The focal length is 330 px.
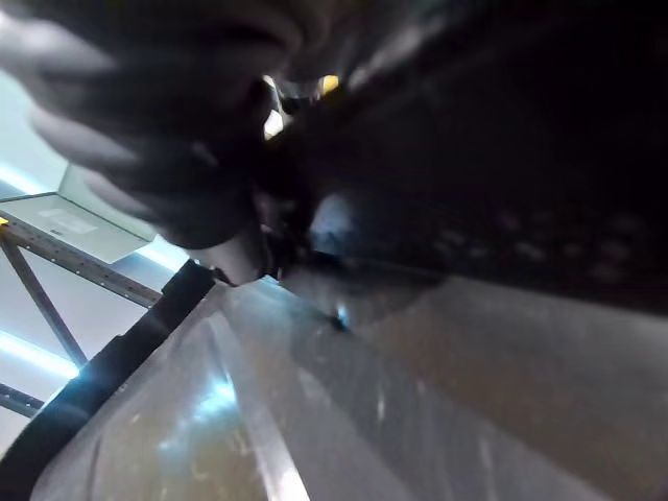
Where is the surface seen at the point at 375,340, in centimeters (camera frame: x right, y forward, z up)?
(1.6, 9.0, -2.1)

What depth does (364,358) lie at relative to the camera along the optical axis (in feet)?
0.29

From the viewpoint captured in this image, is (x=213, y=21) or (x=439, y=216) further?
(x=439, y=216)

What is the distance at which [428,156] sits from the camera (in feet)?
0.21

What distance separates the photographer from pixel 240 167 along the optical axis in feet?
0.23

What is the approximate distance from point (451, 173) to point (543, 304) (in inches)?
1.25

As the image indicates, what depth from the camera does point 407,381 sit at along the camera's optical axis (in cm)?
7.8

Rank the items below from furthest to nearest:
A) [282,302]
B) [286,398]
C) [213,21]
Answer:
[282,302]
[286,398]
[213,21]

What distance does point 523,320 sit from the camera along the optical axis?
66mm

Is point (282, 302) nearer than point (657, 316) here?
No

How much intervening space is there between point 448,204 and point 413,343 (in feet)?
0.11

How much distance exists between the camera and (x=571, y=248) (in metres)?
0.06

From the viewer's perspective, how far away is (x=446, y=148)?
0.202 ft

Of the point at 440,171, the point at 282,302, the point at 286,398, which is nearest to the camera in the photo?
the point at 440,171

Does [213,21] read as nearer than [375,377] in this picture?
Yes

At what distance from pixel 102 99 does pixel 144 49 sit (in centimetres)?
1.1

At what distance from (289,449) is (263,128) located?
0.08 metres

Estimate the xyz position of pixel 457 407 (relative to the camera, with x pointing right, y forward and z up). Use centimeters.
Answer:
(2.9, 6.7, -2.9)

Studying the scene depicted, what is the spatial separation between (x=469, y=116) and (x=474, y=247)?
0.096 feet

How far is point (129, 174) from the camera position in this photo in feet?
0.20

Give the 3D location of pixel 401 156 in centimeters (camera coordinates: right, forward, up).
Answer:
(1.8, 6.8, 2.3)

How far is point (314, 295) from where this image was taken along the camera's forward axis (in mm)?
115
